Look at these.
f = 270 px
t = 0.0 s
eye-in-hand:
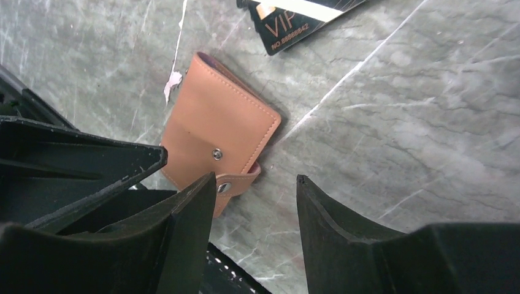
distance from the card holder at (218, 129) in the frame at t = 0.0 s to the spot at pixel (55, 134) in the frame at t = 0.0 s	92 millimetres
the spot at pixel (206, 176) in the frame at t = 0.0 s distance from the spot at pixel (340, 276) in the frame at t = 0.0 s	88 millimetres
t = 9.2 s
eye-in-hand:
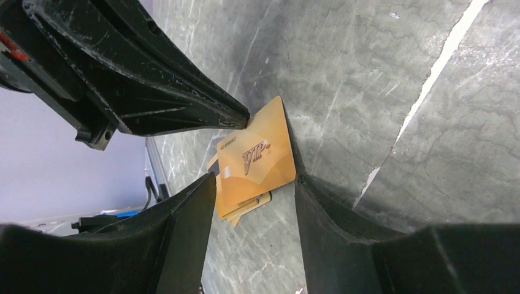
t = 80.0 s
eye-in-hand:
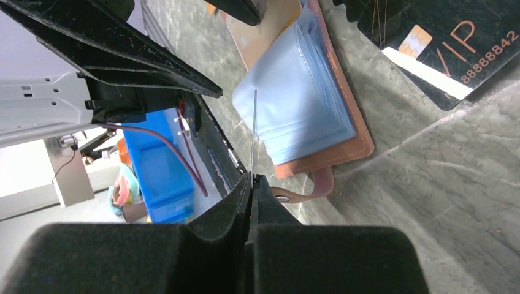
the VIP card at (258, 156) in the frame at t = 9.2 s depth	179 millimetres
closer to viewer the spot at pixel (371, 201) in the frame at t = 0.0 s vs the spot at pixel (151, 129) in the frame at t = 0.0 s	the spot at pixel (371, 201) in the frame at t = 0.0 s
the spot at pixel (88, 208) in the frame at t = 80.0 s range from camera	2907 millimetres
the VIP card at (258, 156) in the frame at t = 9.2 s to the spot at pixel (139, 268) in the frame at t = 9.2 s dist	123 millimetres
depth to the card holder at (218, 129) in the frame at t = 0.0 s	187 millimetres
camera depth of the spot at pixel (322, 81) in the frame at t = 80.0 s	145 millimetres
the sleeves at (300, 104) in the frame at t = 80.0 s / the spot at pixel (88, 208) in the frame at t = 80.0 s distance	3449 millimetres
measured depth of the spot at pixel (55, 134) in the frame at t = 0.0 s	143 millimetres
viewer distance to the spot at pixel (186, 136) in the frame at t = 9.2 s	359 millimetres
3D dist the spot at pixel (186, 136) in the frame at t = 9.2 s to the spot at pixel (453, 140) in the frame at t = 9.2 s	321 millimetres
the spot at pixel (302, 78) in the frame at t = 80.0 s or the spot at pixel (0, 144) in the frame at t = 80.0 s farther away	the spot at pixel (0, 144) in the frame at t = 80.0 s
